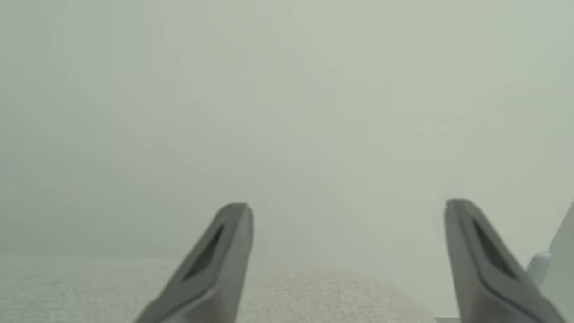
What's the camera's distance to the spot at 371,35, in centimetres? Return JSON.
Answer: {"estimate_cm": 63.5}
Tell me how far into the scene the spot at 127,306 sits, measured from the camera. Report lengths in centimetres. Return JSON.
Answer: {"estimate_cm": 34.6}
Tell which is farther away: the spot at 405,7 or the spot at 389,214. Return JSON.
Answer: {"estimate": "spot at 389,214"}
